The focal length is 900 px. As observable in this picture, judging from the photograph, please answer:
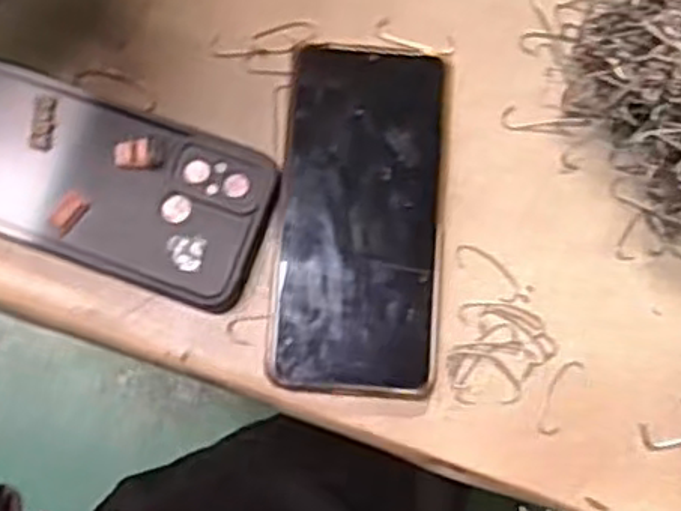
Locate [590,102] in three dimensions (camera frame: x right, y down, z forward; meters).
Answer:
(0.122, -0.075, 0.444)

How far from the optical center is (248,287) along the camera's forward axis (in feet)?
1.425

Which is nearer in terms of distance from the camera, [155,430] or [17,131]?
[17,131]

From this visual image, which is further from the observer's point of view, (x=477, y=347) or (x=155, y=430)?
(x=155, y=430)

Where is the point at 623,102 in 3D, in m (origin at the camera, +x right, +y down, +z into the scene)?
(0.130, -0.070, 0.418)

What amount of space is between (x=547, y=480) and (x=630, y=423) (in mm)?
47

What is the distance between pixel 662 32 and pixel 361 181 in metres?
0.151

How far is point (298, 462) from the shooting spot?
1.850 feet

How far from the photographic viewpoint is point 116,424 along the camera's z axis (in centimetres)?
118.3

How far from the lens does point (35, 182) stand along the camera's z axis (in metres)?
0.429

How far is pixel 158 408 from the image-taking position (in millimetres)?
1182

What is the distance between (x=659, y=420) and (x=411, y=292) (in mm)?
130

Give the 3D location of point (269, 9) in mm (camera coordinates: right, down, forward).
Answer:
(-36, -126, 461)

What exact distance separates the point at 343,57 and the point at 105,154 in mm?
123

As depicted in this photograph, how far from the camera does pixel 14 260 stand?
1.408ft

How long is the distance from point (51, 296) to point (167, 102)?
0.366ft

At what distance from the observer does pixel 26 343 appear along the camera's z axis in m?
1.203

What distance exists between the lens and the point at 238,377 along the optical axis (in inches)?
16.68

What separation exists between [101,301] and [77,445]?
0.821 m

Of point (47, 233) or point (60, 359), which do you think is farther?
point (60, 359)

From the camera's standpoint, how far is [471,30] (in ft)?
1.505
